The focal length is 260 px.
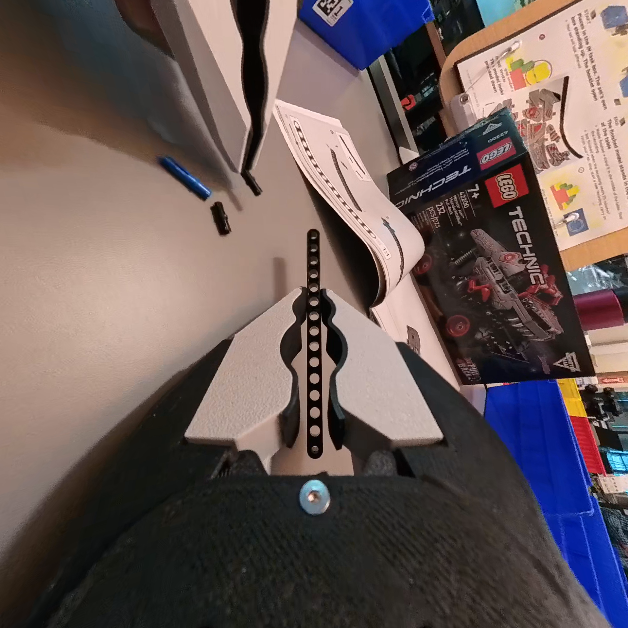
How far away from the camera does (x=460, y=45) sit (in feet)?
1.151

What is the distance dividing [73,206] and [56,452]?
81 mm

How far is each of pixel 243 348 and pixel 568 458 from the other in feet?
1.310

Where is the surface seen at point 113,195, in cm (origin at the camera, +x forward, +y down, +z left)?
(10.4, -4.7, 8.0)

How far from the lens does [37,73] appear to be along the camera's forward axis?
0.096m

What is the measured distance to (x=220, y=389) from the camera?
76 millimetres

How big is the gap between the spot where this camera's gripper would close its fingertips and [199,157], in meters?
0.093

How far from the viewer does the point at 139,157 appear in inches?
4.57

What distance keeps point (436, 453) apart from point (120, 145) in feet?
0.523

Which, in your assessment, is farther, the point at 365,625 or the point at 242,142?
the point at 242,142

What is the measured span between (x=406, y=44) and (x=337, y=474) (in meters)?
2.206

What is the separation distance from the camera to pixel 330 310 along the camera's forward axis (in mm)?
114

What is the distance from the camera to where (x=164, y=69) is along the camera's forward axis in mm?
137

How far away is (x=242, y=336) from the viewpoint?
0.096 m

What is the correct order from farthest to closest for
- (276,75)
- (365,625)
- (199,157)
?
1. (199,157)
2. (276,75)
3. (365,625)

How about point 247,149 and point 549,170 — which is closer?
point 247,149

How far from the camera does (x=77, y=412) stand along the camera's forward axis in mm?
82

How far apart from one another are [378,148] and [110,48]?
335 mm

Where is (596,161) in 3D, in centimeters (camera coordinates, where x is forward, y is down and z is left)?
(34.4, -20.0, -36.9)

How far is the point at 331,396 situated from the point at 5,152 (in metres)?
0.128

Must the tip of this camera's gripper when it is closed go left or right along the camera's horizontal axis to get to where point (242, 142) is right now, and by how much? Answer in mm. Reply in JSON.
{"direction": "left", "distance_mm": 34}

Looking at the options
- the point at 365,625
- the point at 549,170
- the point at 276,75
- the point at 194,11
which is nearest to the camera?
the point at 365,625

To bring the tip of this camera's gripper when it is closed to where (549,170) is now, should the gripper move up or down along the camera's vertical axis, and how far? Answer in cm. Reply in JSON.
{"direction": "up", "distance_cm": 17.2}

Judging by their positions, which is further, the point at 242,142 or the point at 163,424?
the point at 242,142

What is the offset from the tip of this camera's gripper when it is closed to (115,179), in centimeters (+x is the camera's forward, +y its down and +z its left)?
(-4.6, -4.0, 8.0)

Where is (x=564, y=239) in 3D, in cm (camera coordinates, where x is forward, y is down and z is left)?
(36.4, -10.3, -34.6)

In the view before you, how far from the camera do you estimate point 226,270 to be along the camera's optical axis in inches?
5.31
